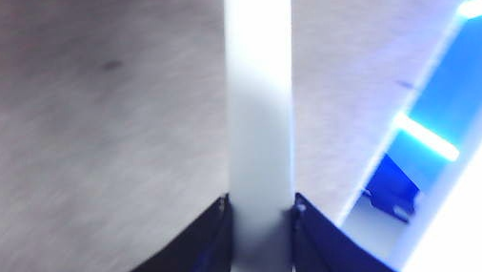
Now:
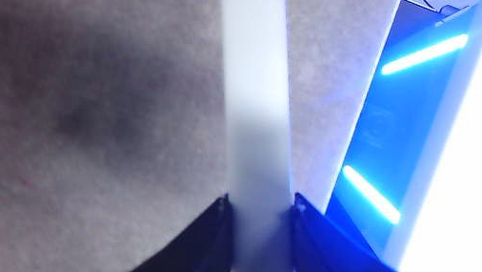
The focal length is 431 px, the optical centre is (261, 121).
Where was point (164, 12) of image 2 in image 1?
out of view
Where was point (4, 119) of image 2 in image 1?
out of view
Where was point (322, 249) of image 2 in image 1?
on the gripper
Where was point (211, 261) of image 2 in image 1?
on the gripper
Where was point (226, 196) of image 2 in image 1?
on the gripper
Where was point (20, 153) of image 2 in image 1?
out of view
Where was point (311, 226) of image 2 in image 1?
on the gripper
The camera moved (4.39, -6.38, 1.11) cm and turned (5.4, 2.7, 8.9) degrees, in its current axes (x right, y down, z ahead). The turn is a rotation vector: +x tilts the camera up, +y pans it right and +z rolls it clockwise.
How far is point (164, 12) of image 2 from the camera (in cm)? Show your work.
Match in image 1: out of view, so can't triangulate
Depth ≈ 21.6 cm
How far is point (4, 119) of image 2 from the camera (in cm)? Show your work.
Match in image 1: out of view, so can't triangulate
Depth ≈ 21.1 cm
